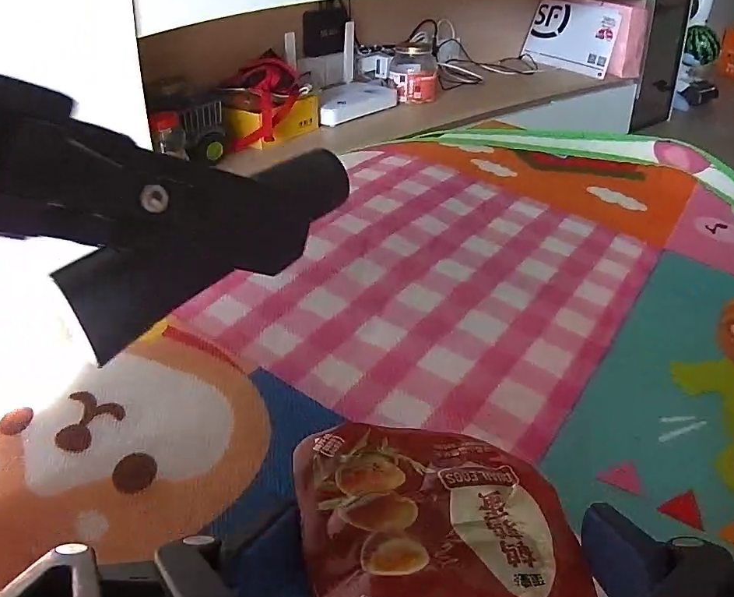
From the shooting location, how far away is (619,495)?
16.5cm

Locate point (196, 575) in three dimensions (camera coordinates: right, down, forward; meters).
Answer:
(-0.027, 0.040, 0.078)

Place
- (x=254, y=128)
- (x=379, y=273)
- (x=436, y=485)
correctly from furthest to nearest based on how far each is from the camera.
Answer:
(x=254, y=128), (x=379, y=273), (x=436, y=485)

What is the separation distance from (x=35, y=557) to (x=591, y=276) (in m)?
0.262

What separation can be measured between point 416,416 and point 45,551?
13.5 cm

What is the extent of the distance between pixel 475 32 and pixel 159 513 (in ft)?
5.693

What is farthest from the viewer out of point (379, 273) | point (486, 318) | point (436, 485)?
point (379, 273)

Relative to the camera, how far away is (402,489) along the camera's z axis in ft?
0.423

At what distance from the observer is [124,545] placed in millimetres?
158

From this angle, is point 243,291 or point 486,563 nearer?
point 486,563

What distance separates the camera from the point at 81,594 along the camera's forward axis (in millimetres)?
68

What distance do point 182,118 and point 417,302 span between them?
2.812ft

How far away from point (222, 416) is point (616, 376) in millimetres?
149

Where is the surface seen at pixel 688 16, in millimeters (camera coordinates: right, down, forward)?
(1225, -1183, 1879)

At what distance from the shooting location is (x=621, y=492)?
167 millimetres

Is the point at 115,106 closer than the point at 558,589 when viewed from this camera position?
No

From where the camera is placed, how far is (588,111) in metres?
1.642

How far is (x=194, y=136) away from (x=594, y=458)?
0.976 meters

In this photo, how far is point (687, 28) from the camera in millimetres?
1911

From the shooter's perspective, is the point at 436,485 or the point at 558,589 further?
the point at 436,485

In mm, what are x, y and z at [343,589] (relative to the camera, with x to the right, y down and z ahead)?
(-6, 60, 111)

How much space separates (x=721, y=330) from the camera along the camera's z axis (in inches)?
9.09

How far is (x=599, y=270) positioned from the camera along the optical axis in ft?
0.891
